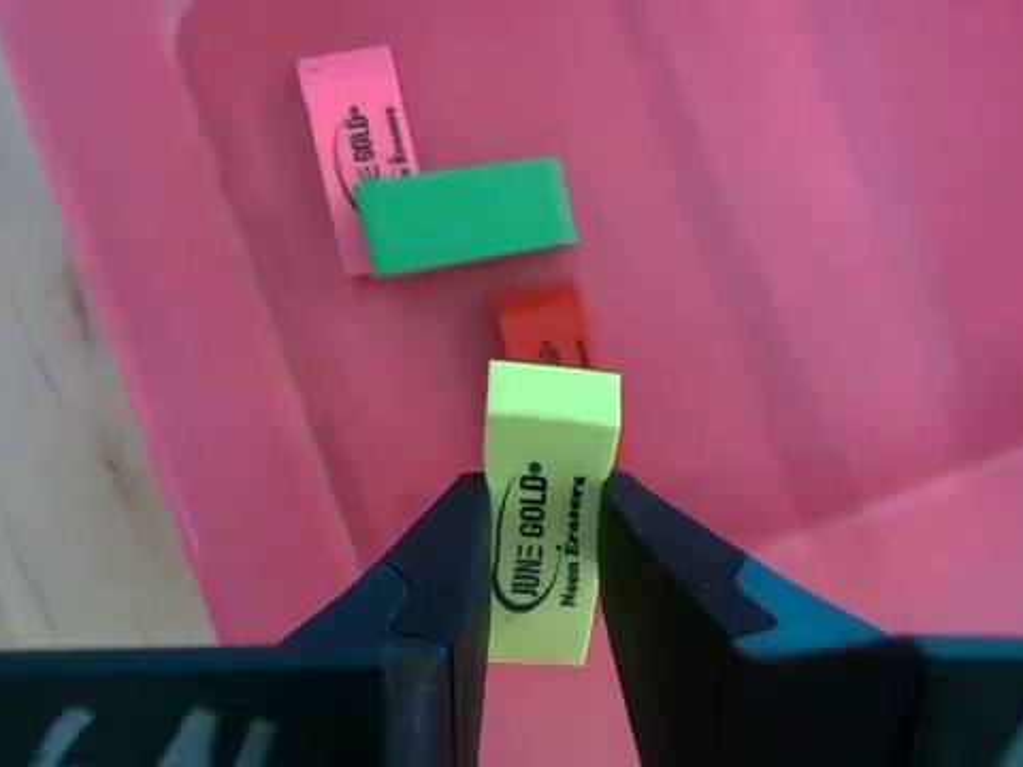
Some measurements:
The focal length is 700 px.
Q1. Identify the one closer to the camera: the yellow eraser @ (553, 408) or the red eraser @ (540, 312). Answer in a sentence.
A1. Depth-wise, of the yellow eraser @ (553, 408) and the red eraser @ (540, 312), the nearer is the yellow eraser.

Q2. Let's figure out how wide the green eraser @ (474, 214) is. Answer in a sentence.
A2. The green eraser @ (474, 214) has a width of 0.8 in.

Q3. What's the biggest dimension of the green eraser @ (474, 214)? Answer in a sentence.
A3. The longest visible dimension of the green eraser @ (474, 214) is 1.8 in.

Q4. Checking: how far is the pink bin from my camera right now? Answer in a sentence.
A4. The pink bin lies at roughly 6.8 in from the camera.

